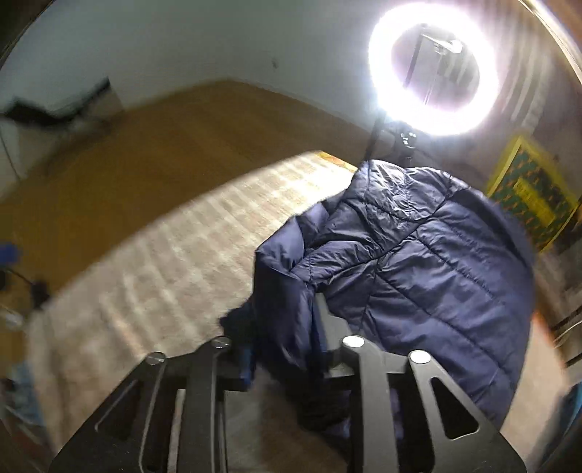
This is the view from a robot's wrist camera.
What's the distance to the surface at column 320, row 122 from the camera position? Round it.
Around 109 cm
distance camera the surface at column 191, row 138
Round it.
Around 94 cm
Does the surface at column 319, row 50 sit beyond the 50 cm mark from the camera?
Yep
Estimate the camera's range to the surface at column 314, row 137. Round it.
Around 97 cm
